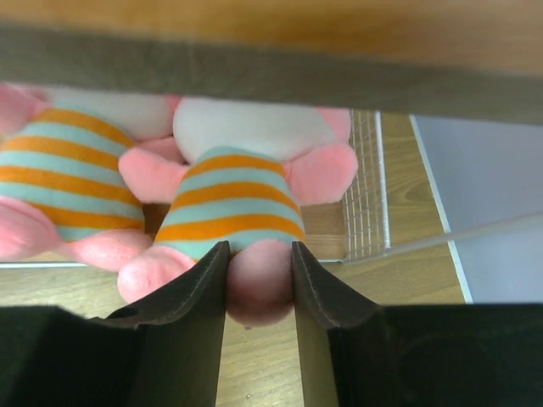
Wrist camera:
Compute the depth of point (484, 291) in camera coordinates. No need to be exact.

The camera is 31 cm from point (484, 291).

what is distance of point (132, 215) to the camera
No need to be exact.

Estimated at 20 cm.

Compare the depth of point (40, 330) and point (501, 267). Which is farther?

point (501, 267)

What's the range from the camera to point (81, 288)? No need to be exact.

Maybe 24 cm.

Point (355, 236) or point (141, 124): which one is farther away from the camera?

Probably point (355, 236).

Give an estimate of the distance between point (501, 267) and point (141, 124). No need to be exact.

That's roughly 32 cm.

